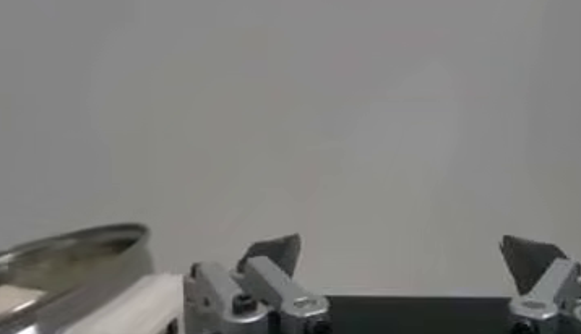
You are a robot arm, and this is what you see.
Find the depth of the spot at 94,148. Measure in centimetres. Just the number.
66.4
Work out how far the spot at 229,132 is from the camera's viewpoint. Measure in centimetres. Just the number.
62.4
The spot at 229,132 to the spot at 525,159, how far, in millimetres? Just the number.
334
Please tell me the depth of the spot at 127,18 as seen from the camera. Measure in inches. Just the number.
24.8
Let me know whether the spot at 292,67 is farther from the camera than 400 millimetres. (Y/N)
Y
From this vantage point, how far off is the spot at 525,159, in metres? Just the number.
0.557
